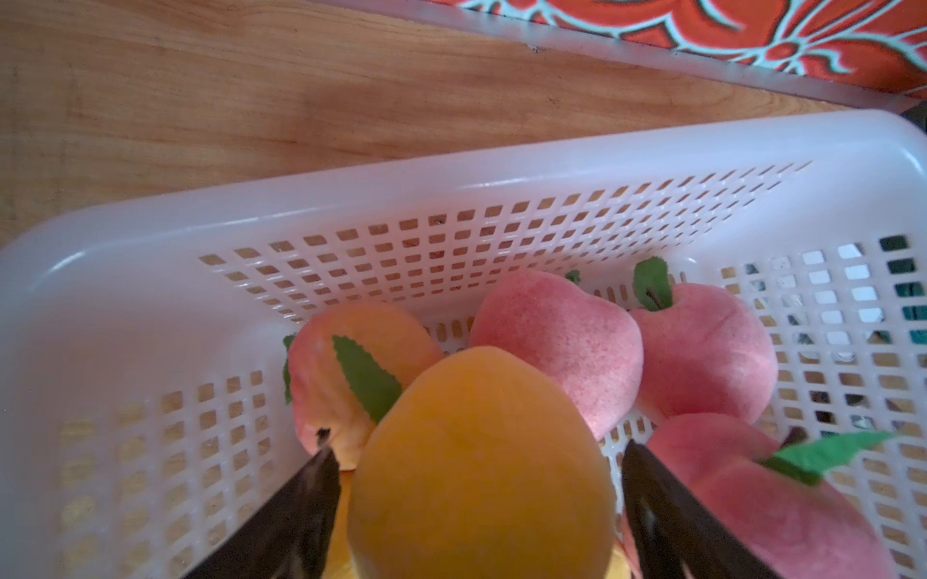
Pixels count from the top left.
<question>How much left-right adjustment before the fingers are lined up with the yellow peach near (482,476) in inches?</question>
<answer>0.1 right</answer>
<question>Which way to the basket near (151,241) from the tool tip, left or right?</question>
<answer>left</answer>
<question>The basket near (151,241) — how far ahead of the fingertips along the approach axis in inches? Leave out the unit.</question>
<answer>0.9</answer>
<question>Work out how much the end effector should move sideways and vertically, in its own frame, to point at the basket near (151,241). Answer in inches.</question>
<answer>3.5 left, 2.2 up</answer>
